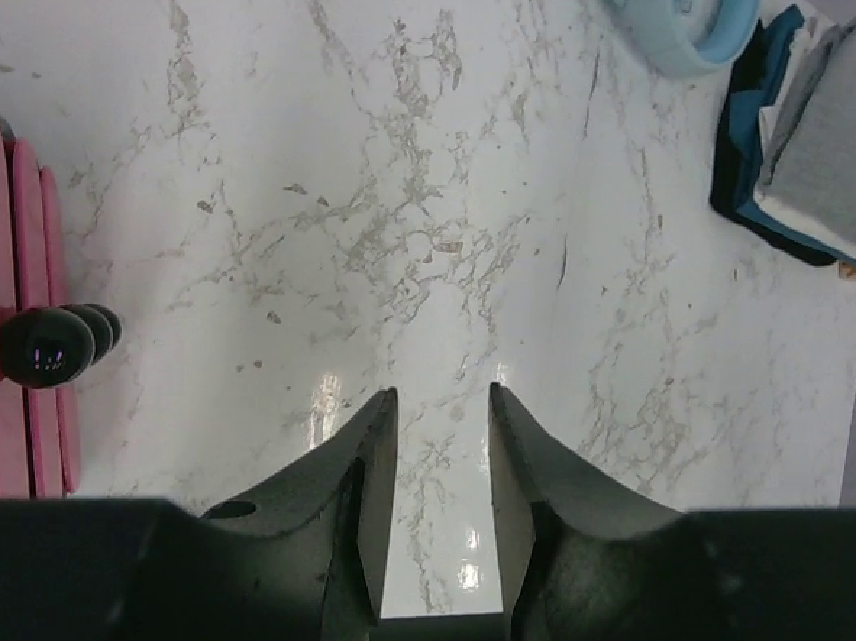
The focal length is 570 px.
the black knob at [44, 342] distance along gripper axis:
0.04 m
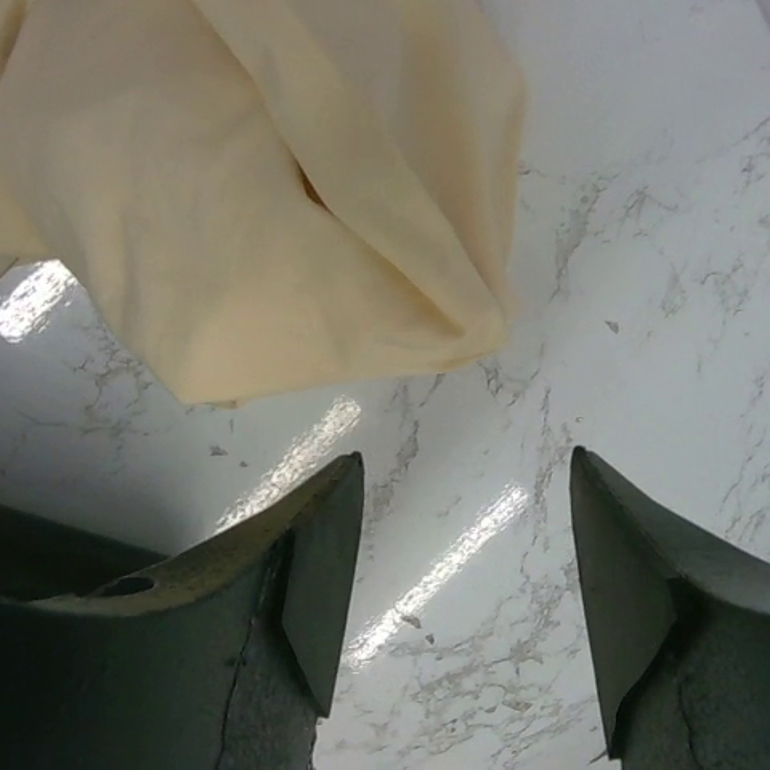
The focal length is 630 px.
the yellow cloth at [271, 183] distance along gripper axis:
0.08 m
